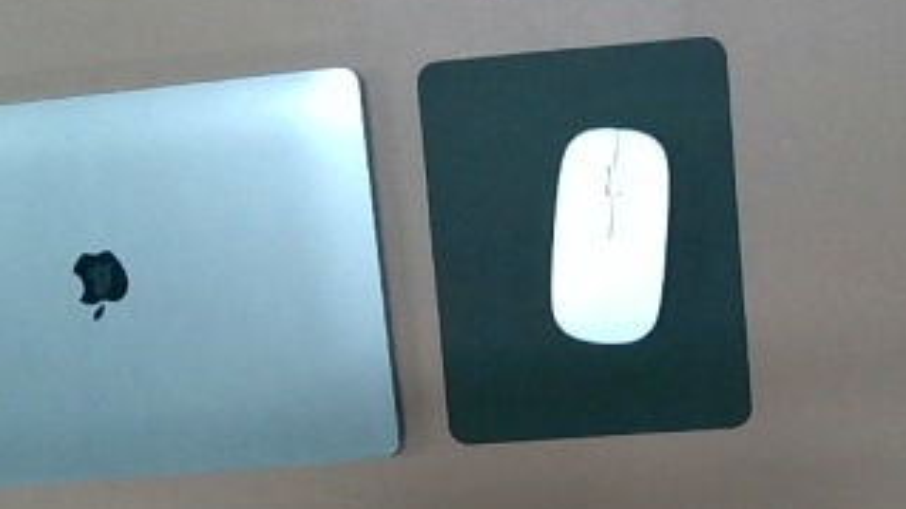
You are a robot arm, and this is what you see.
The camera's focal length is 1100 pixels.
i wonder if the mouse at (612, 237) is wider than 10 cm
no

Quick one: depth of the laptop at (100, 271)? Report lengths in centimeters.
59.9 cm from the camera.

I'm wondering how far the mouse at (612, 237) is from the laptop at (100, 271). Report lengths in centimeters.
About 27.8 cm apart.

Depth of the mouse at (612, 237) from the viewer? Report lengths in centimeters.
Maybe 58.0 cm.

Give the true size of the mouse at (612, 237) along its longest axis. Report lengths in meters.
It comes to about 0.114 m.

